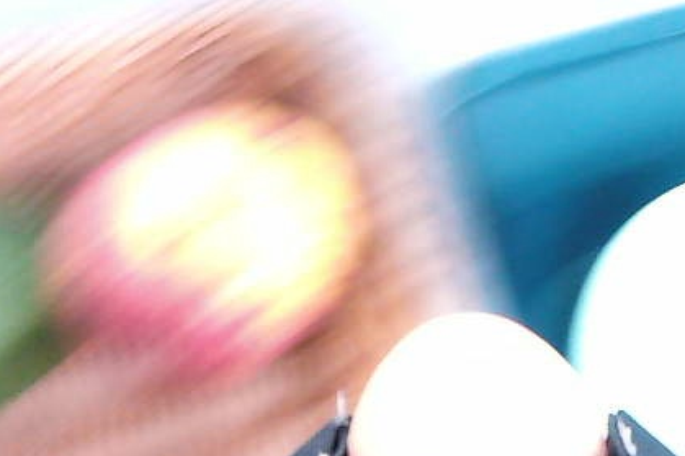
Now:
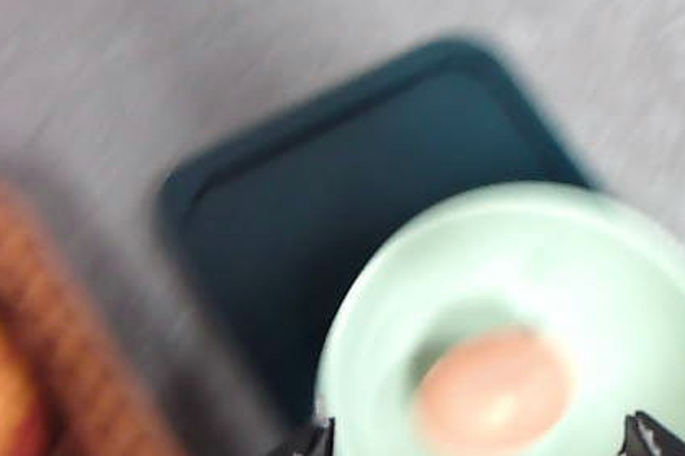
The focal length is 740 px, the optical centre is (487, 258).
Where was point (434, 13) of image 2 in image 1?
out of view
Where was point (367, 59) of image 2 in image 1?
[646, 10]
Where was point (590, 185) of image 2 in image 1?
out of view
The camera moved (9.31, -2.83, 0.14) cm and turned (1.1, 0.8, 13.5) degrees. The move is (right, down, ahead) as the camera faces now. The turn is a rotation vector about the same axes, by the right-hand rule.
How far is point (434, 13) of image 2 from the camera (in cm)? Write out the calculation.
Match in image 1: out of view, so can't triangulate
Depth by eye ≈ 34.6 cm
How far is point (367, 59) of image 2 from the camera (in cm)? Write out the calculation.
Match in image 1: (646, 10)
Lens distortion: small
Corrected for the turn = (646, 10) rotated by (-1.1, -0.8, -13.5) degrees = (574, -3)
Shift in x = 574 − 367 = 207 px
Pixels from centre = 574 − 487 = 87 px
Depth = (focal length × move right − pixels from centre × move ahead) ÷ shift = (740 × 9.31 − 87 × 0.14) ÷ 207 = (6889.4 − 12.18) ÷ 207 = 6877.22 ÷ 207 = 33.2 cm
